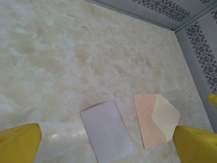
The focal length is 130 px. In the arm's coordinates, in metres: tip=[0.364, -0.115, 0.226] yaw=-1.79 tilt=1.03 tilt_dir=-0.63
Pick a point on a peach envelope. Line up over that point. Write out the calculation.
Peach envelope: pixel (152, 118)
Where the gripper would land: (46, 140)
Gap right in the image ≈ 0.311 m
Gap up in the image ≈ 0.071 m
Image right, in the arm's axes = (cos(yaw), sin(yaw)) = (cos(-1.79), sin(-1.79)) = (-0.217, -0.976)
Image up, in the arm's axes = (-sin(yaw), cos(yaw)) = (0.976, -0.217)
Move = gap right × image right + gap up × image up = 0.311 × (-0.217, -0.976) + 0.071 × (0.976, -0.217) = (0.002, -0.319) m
Target = tip + move = (0.364, -0.115) + (0.002, -0.319) = (0.366, -0.434) m
Distance to move = √(0.002² + (-0.319)²) = 0.319 m
Lined up before the move (within 0.02 m)? 0.319 ≥ 0.02, so no
